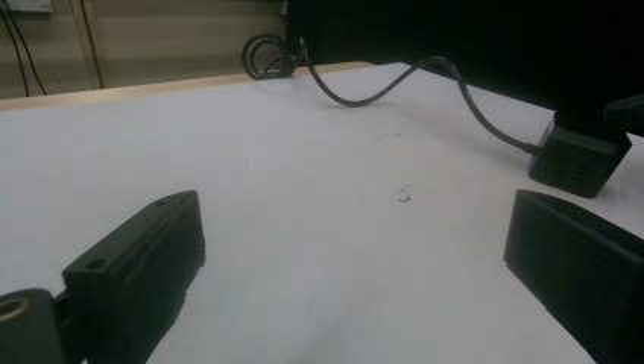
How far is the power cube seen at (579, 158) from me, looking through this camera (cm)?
About 29.0 centimetres
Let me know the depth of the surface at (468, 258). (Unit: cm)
About 22.0 centimetres
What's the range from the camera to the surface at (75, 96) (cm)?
About 40.1 centimetres
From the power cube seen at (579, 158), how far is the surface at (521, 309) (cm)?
About 17.8 centimetres
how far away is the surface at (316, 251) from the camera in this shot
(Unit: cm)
About 20.9 centimetres
